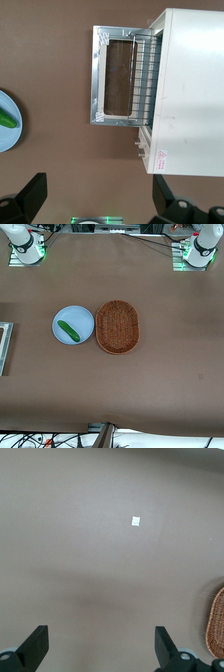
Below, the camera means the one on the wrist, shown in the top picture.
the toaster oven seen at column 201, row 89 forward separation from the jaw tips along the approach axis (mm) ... 232
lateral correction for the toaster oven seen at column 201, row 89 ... right
